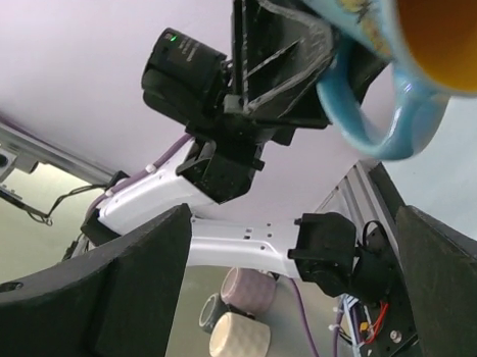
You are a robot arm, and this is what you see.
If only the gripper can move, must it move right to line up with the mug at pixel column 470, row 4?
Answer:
Yes.
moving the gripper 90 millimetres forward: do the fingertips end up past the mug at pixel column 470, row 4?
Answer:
Yes.
